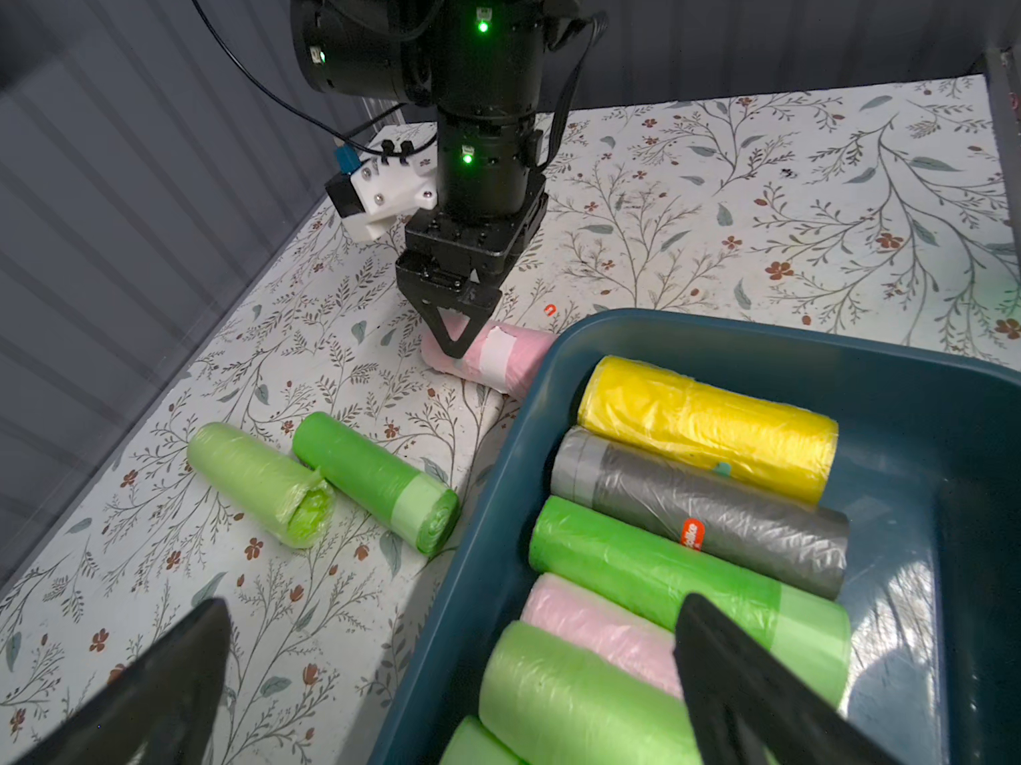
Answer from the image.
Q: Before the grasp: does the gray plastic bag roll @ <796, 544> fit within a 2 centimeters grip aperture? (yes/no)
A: no
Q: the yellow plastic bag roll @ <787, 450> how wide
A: 4.6 centimeters
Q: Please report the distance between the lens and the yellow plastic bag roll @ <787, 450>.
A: 24.3 centimeters
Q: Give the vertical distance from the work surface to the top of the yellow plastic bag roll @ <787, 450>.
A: 5.1 centimeters
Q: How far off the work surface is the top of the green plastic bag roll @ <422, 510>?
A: 3.9 centimeters
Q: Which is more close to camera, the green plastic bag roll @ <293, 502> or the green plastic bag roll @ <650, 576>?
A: the green plastic bag roll @ <650, 576>
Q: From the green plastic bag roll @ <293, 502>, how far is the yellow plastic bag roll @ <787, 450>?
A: 30.9 centimeters
